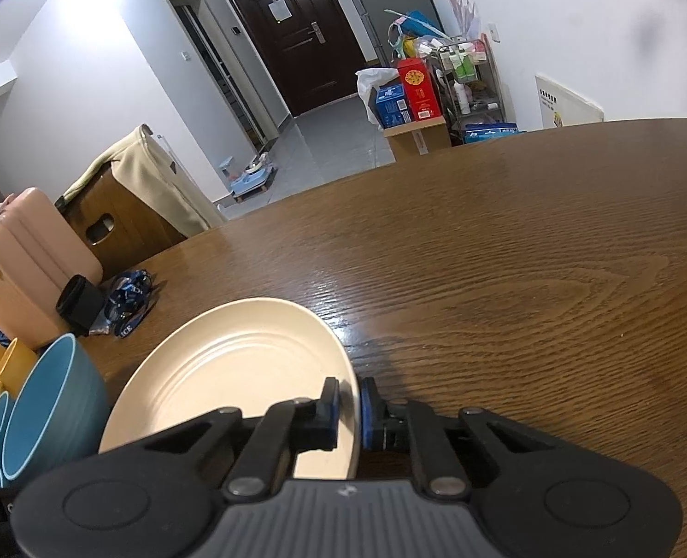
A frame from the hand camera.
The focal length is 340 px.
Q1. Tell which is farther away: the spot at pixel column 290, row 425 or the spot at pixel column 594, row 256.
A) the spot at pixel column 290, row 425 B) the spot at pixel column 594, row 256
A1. B

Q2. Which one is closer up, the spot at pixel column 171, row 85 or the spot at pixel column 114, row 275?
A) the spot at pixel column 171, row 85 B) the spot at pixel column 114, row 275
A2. B

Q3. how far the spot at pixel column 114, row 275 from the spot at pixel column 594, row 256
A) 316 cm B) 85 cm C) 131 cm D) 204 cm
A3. B

